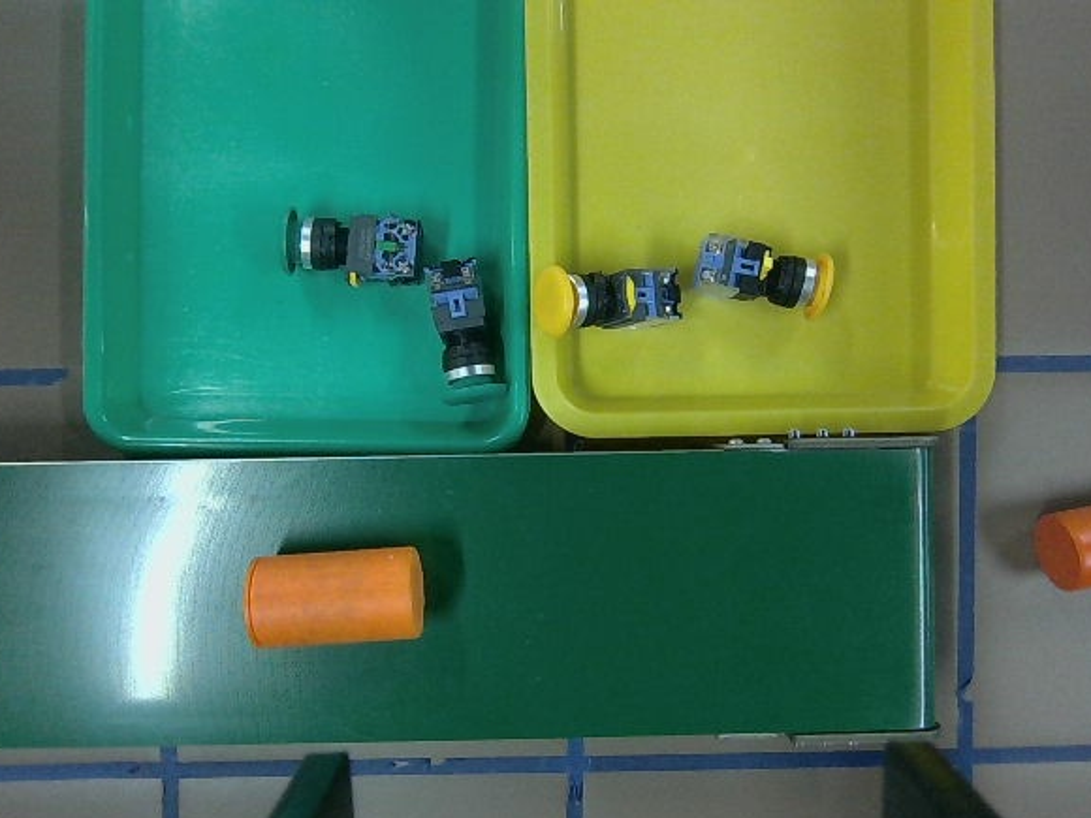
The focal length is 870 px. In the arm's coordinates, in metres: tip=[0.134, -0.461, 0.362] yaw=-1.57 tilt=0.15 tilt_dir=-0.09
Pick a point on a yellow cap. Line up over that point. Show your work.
Yellow cap: at (553, 299)
Going straight down, the gripper lands at: (566, 582)
Gap right in the image ~ -0.002 m
Gap up in the image ~ 0.150 m
Image right, in the arm's axes = (cos(yaw), sin(yaw)) = (cos(-1.57), sin(-1.57)) = (0.001, -1.000)
Image up, in the arm's axes = (-sin(yaw), cos(yaw)) = (1.000, 0.001)
Move = gap right * image right + gap up * image up = -0.002 * (0.001, -1.000) + 0.150 * (1.000, 0.001) = (0.150, 0.002) m
Goal = tip + move = (0.134, -0.461) + (0.150, 0.002) = (0.284, -0.459) m
Distance to move = sqrt(0.150**2 + 0.002**2) = 0.150 m
Lined up already (within 0.02 m)? 0.150 >= 0.02, so no
